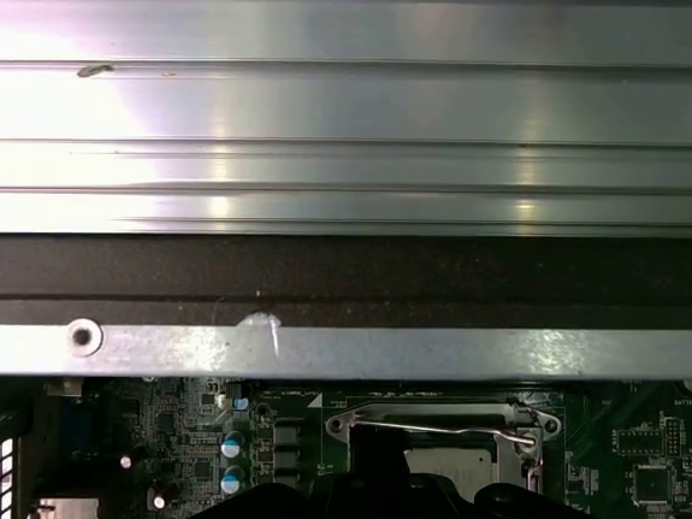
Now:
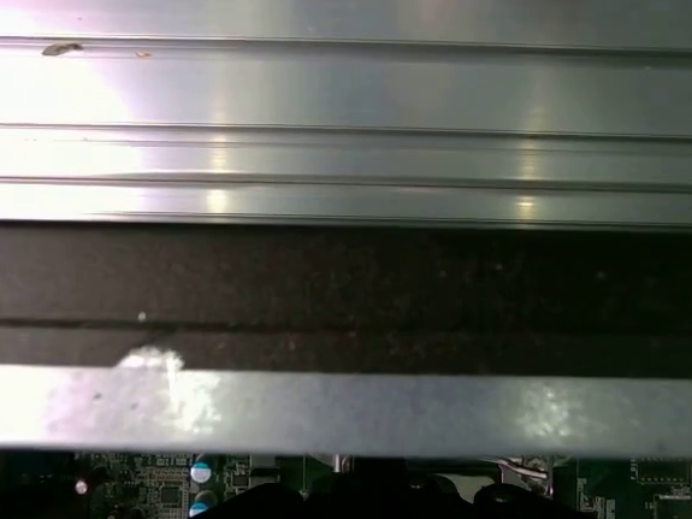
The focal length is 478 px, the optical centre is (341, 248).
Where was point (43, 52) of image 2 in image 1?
[78, 73]
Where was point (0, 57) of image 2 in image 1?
[39, 79]
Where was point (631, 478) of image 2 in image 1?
[612, 451]
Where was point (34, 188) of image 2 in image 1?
[70, 197]
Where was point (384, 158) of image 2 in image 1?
[388, 166]
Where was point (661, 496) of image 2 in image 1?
[639, 466]
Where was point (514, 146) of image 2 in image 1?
[512, 154]
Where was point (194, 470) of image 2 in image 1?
[224, 446]
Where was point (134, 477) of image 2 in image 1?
[170, 454]
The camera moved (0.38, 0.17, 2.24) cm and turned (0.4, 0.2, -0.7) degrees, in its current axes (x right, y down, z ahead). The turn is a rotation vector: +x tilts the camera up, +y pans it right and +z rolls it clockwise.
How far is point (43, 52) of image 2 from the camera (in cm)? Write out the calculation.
Same point in image 1: (78, 73)
Lens distortion: small
With the camera's turn undone = (78, 73) rotated by (-0.4, -0.2, 0.7) degrees = (79, 73)
Shift in x = 79 - 43 = 36 px
Pixels from centre = 79 - 341 = -262 px
Depth = (focal length * move right - pixels from centre * move ahead) / shift = (478 * 0.38 - (-262) * 2.24) / 36 = (181.64 - (-586.88)) / 36 = 768.52 / 36 = 21.3 cm
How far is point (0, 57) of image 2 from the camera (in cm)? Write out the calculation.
Same point in image 1: (39, 79)
Lens distortion: small
With the camera's turn undone = (39, 79) rotated by (-0.4, -0.2, 0.7) degrees = (39, 79)
Shift in x = 39 - 0 = 39 px
Pixels from centre = 39 - 341 = -302 px
Depth = (focal length * move right - pixels from centre * move ahead) / shift = (478 * 0.38 - (-302) * 2.24) / 39 = (181.64 - (-676.48)) / 39 = 858.12 / 39 = 22.0 cm
